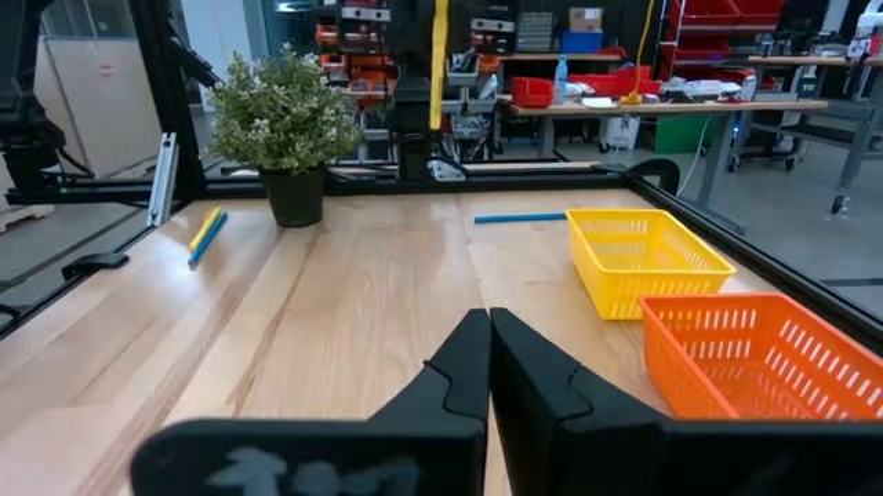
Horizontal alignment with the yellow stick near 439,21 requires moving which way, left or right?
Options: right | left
left
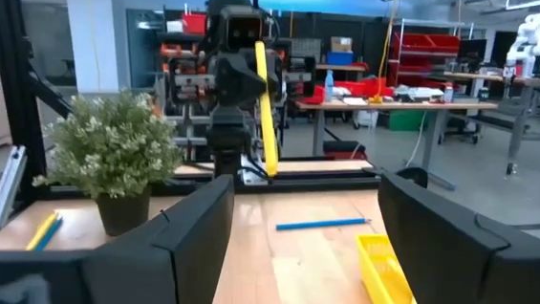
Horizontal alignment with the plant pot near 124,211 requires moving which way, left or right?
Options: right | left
left
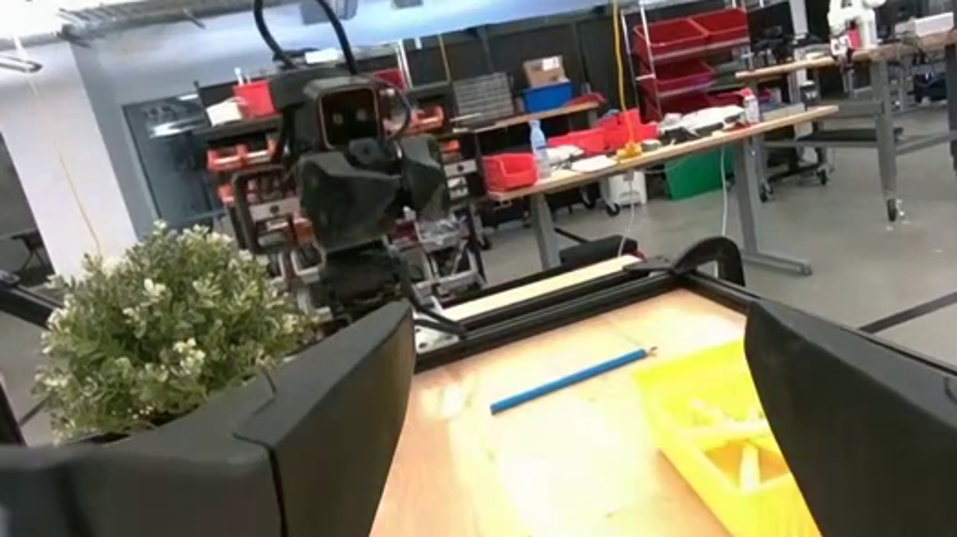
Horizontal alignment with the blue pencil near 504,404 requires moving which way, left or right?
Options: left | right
left
